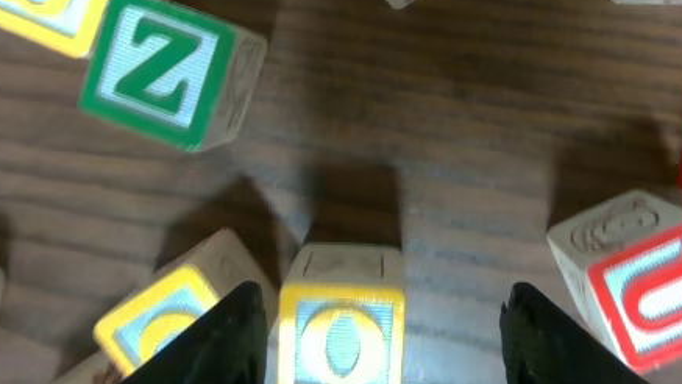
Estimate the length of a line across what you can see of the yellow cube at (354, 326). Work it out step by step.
True size ≈ 2.9 cm
Edges: (280, 322), (403, 329)
Apparent size = √((403 - 280)² + (329 - 322)²) = 123 px
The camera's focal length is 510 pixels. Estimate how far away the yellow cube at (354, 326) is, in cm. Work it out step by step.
Depth = focal length · true size / apparent size = 510 · 2.9 / 123 = 12.0 cm
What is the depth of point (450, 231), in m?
0.147
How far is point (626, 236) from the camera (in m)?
0.121
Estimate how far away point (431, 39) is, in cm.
14.2
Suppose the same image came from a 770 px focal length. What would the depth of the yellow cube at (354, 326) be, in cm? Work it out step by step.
Depth = focal length · true size / apparent size = 770 · 2.9 / 123 = 18.2 cm
